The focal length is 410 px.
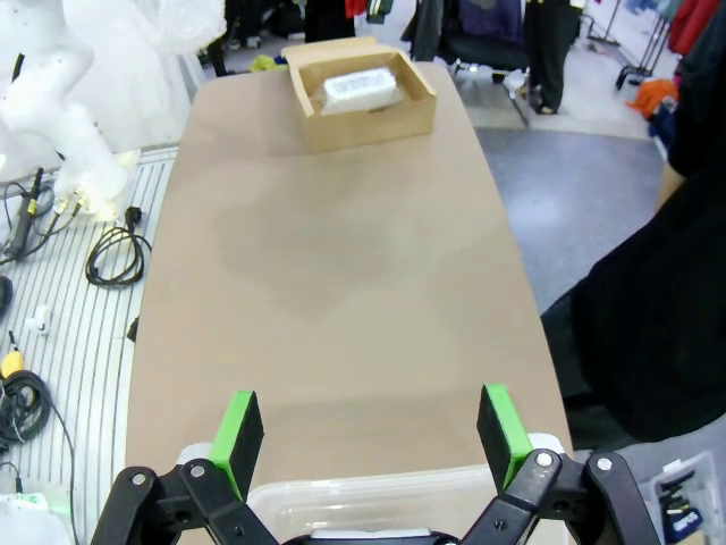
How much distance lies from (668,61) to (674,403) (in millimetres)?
4189

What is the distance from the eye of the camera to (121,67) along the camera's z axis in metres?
1.502

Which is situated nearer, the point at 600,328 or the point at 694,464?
the point at 600,328

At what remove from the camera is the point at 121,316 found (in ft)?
2.333

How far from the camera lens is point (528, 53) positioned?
1998mm

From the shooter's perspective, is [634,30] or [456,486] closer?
[456,486]

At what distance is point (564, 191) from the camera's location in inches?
76.19

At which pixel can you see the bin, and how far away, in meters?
(386,493), 0.433 meters

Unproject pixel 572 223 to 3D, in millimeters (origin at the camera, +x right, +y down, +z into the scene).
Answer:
(1016, -283, 1835)

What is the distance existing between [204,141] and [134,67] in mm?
1281

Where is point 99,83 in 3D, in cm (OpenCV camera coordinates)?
(-126.5, -94.3, 152.7)

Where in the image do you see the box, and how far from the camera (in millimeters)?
(398, 114), 707 millimeters

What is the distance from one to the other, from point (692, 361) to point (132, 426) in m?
0.773

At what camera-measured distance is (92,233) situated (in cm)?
81.2

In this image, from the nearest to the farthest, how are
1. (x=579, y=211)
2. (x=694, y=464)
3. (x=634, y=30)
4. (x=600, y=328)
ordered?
(x=600, y=328)
(x=694, y=464)
(x=579, y=211)
(x=634, y=30)

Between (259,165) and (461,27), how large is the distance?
194.4 centimetres

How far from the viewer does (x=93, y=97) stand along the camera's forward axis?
157.9cm

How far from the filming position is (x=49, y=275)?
0.759 meters

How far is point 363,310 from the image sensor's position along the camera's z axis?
57.6 cm
